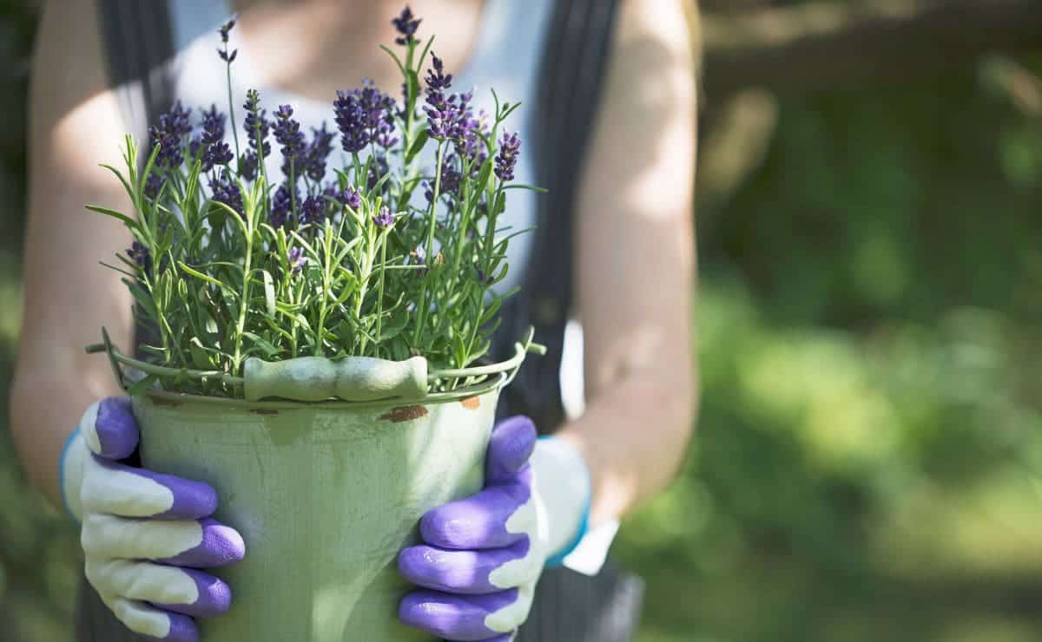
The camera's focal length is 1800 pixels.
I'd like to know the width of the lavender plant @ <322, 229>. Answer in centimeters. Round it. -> 23 cm or so.
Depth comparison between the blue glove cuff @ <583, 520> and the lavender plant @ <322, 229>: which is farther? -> The blue glove cuff is the more distant one.
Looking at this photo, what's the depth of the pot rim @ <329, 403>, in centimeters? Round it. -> I'd say 93 cm.
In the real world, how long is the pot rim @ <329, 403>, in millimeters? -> 194 mm or so.
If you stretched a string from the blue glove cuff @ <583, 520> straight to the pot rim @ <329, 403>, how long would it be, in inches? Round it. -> I'd say 11 in.
